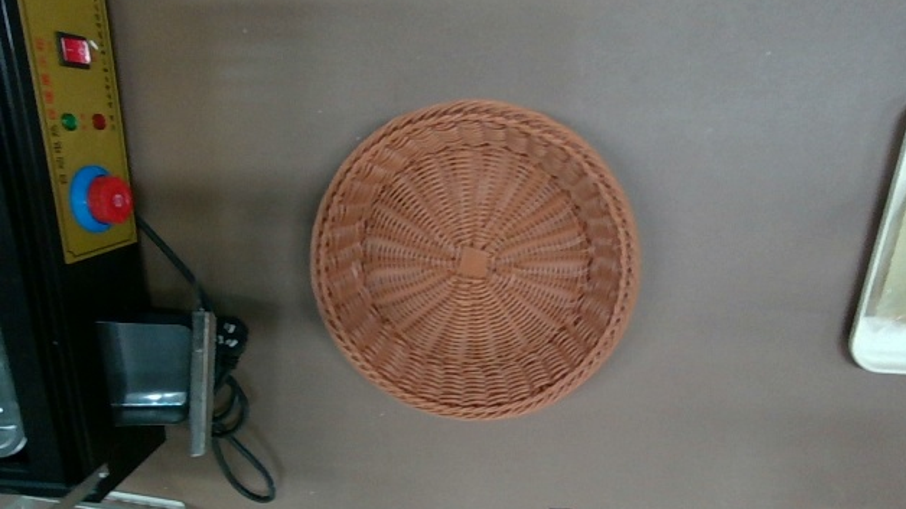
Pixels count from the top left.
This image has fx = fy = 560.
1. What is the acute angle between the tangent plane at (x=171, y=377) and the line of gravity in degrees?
approx. 80 degrees
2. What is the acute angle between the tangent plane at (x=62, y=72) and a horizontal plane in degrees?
approx. 89 degrees
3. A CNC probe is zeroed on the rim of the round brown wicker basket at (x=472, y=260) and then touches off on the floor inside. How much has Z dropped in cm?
approx. 4.5 cm
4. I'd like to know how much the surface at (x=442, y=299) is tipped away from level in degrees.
approx. 1 degree
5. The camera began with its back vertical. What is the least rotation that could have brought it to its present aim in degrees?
approx. 76 degrees
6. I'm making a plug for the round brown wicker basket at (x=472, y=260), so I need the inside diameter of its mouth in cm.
approx. 27.3 cm
